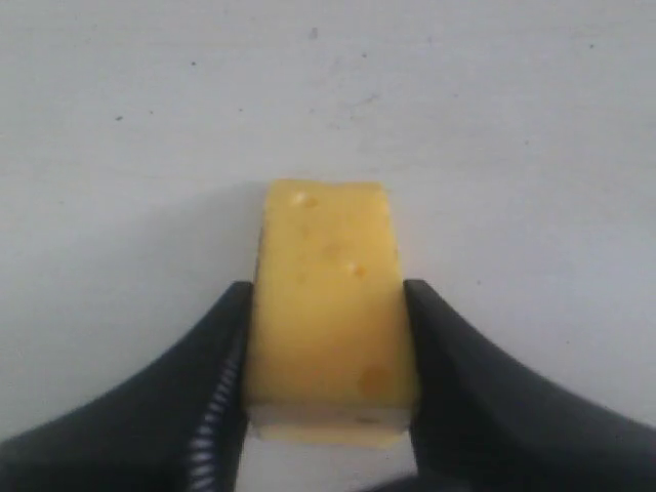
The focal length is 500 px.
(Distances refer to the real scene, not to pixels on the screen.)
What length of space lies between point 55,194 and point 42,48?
0.184 ft

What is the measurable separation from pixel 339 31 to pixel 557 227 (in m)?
0.10

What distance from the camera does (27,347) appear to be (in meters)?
0.16

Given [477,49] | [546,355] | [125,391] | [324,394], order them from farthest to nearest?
1. [477,49]
2. [546,355]
3. [324,394]
4. [125,391]

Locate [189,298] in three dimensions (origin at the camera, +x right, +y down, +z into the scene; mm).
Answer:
(-43, 24, 159)

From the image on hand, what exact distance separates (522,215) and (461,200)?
0.74 inches

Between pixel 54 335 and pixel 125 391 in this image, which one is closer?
pixel 125 391

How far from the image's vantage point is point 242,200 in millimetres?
166

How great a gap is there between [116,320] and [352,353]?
98 millimetres

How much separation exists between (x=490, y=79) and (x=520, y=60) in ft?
0.04

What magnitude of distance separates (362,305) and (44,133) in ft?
0.43

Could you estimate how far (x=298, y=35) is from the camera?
0.584 feet

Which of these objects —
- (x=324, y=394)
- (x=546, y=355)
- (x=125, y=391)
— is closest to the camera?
(x=125, y=391)

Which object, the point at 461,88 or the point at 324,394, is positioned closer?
the point at 324,394

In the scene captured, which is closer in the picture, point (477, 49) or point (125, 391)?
point (125, 391)

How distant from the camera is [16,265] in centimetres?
16.6

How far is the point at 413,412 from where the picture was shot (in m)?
0.07

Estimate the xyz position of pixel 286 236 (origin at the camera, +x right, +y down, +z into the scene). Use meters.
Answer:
(-0.010, 0.003, 0.127)

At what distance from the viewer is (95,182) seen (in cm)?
17.1

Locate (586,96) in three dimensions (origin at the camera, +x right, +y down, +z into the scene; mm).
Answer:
(84, -41, 165)

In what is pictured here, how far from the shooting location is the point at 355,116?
0.17 m

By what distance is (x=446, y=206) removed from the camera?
16.0 centimetres

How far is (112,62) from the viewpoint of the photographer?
18.1 centimetres
